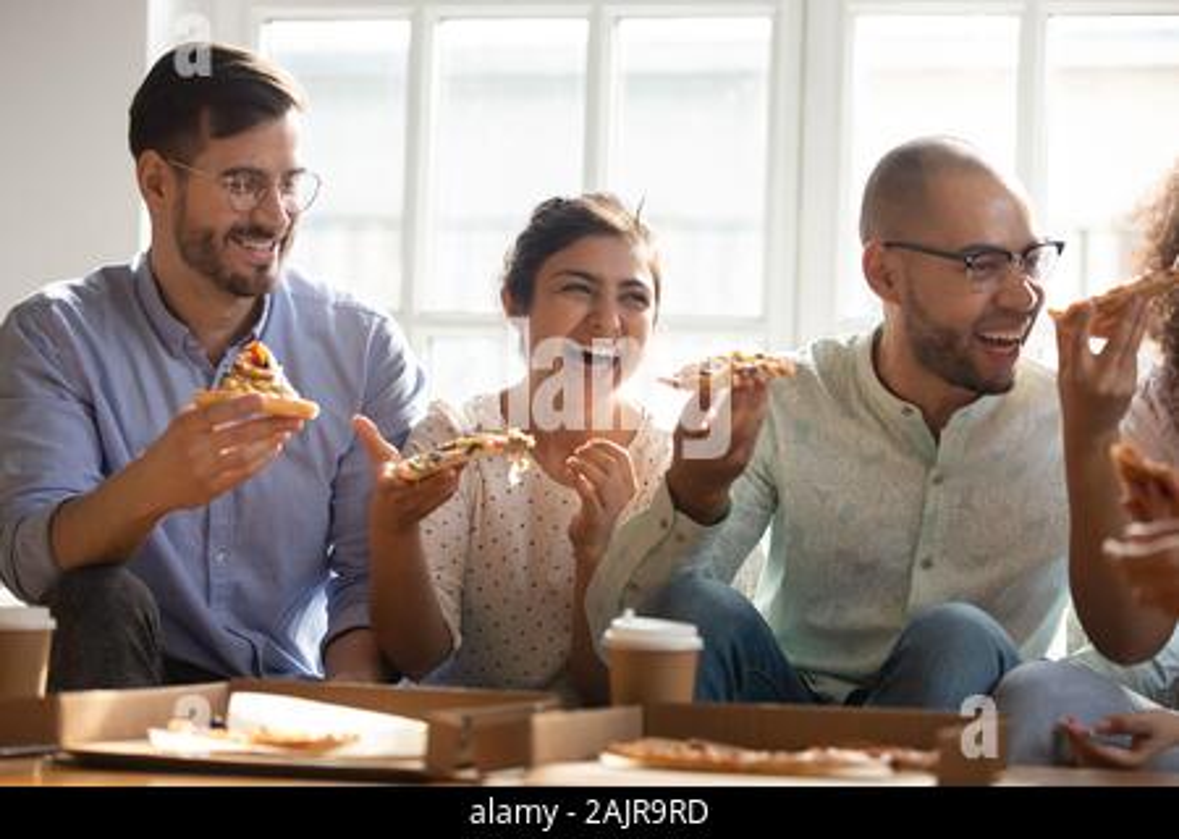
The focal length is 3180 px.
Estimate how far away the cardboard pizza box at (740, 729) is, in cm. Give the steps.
Endpoints: (530, 725), (1005, 751)
True span ≈ 32.1 cm
Span in pixels = √((1005 - 530)² + (751 - 725)²) = 476 px
Depth = focal length × true span / span in pixels = 3180 × 32.1 / 476 = 214.4 cm
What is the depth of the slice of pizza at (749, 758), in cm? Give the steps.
Endpoints: (604, 751), (935, 766)
True span ≈ 21.8 cm
Span in pixels = √((935 - 604)² + (766 - 751)²) = 331 px
Depth = focal length × true span / span in pixels = 3180 × 21.8 / 331 = 209.4 cm
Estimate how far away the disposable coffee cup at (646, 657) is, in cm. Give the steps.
Endpoints: (601, 647), (702, 647)
True span ≈ 7.0 cm
Span in pixels = 702 - 601 = 101 px
Depth = focal length × true span / span in pixels = 3180 × 7.0 / 101 = 220.4 cm
